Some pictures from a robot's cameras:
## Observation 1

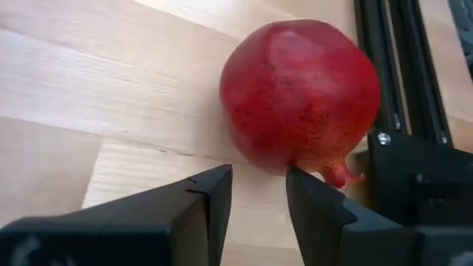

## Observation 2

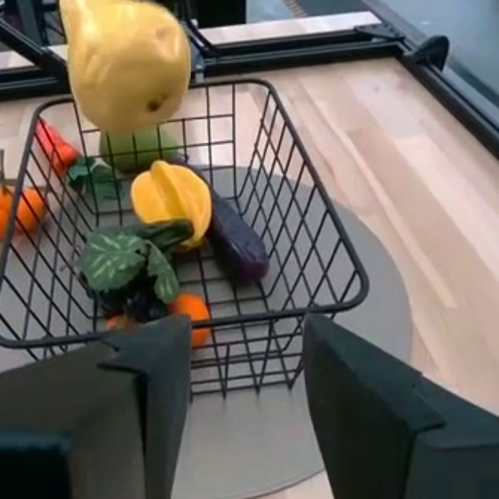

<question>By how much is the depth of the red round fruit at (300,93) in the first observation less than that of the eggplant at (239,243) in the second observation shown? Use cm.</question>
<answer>31.4 centimetres.</answer>
